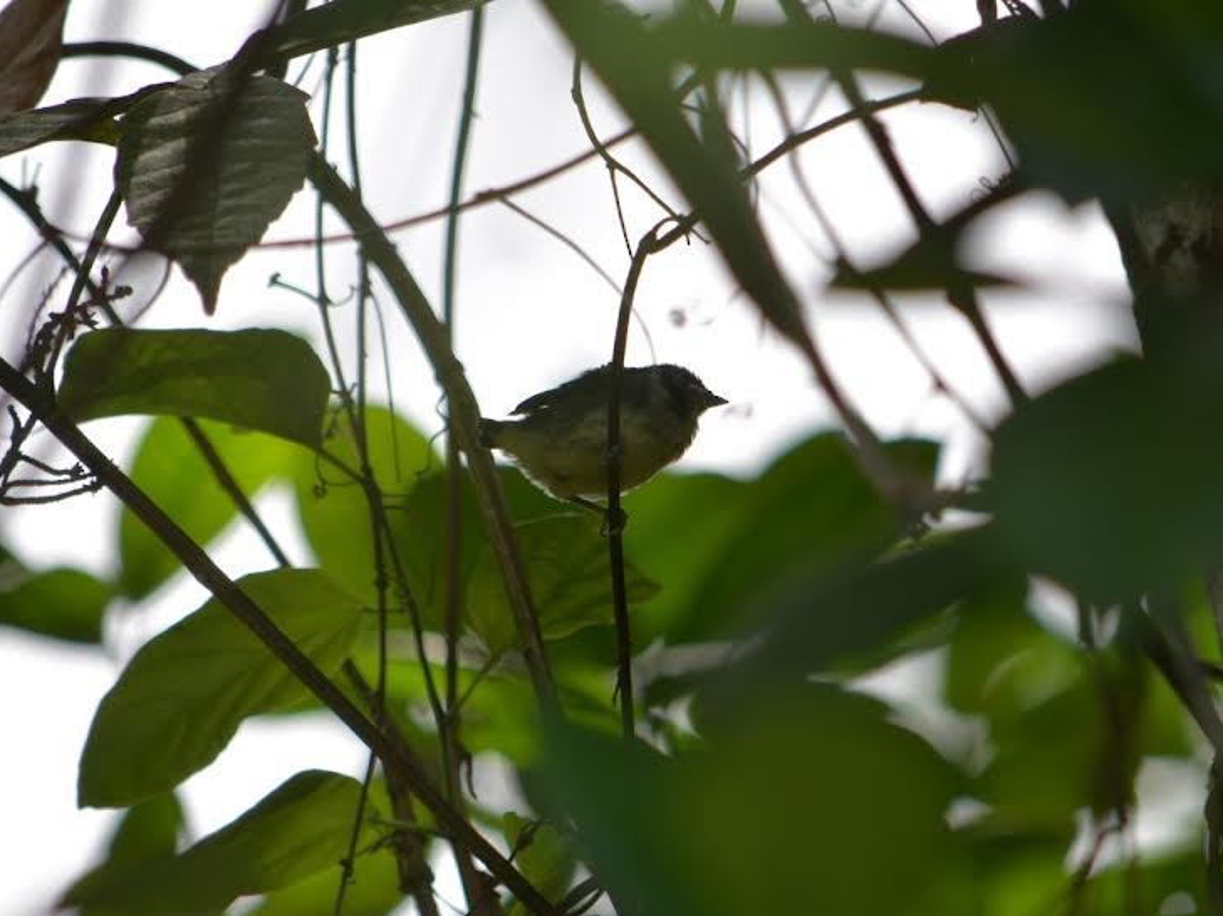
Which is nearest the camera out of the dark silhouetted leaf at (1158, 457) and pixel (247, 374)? the dark silhouetted leaf at (1158, 457)
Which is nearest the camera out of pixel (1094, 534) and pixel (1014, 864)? pixel (1094, 534)
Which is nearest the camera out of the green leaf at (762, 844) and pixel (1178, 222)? the green leaf at (762, 844)
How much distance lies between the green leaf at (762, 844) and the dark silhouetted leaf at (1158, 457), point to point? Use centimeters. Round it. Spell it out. fifteen centimetres
